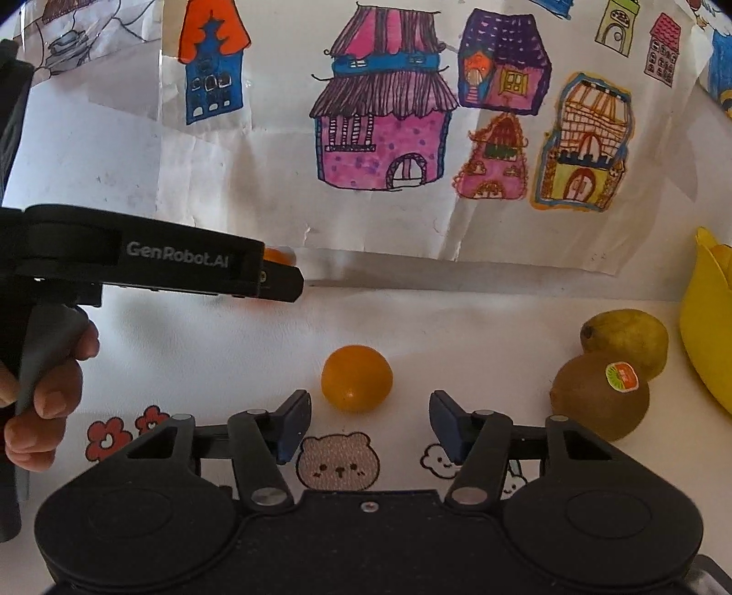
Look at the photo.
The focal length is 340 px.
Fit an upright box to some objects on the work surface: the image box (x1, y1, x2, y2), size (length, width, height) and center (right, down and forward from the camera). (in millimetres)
orange fruit: [321, 345, 393, 412]; [33, 23, 28]; [-5, 43, 163] mm

